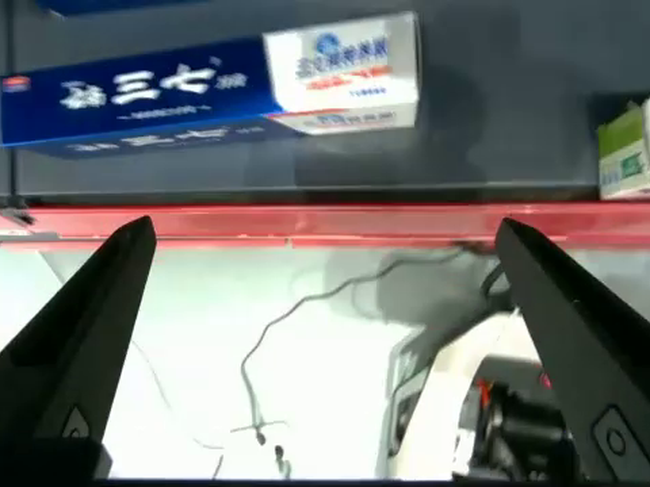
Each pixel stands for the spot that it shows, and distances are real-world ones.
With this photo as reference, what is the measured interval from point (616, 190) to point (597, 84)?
0.06m

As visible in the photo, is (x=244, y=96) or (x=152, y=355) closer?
(x=244, y=96)

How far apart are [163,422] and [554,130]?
4.157 feet

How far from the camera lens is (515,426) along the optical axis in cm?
88.0

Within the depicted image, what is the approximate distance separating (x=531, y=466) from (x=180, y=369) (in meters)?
0.85

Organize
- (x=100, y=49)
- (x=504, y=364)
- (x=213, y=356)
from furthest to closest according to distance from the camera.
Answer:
(x=213, y=356) > (x=504, y=364) > (x=100, y=49)

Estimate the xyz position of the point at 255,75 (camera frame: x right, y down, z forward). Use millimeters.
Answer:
(-34, -82, 215)

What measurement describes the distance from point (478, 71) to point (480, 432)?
0.82 metres

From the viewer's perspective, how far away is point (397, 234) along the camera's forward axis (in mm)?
280

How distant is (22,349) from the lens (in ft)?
0.27

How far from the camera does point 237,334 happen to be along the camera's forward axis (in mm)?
1138

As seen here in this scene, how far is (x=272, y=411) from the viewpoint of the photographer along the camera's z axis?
3.798 feet

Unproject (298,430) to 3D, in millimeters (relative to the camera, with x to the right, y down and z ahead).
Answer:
(-68, 495, 1153)

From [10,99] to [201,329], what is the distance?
0.97 m

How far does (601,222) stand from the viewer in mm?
253

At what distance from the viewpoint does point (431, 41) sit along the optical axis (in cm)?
25.8

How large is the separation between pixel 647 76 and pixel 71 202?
13.95 inches

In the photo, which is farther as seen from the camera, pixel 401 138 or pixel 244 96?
pixel 401 138

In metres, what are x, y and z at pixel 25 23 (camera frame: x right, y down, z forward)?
(-0.210, -0.154, 0.298)

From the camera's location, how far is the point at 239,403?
1.17 meters

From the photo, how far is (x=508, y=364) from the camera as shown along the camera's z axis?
86.3 cm

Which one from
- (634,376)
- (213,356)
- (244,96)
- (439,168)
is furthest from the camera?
(213,356)
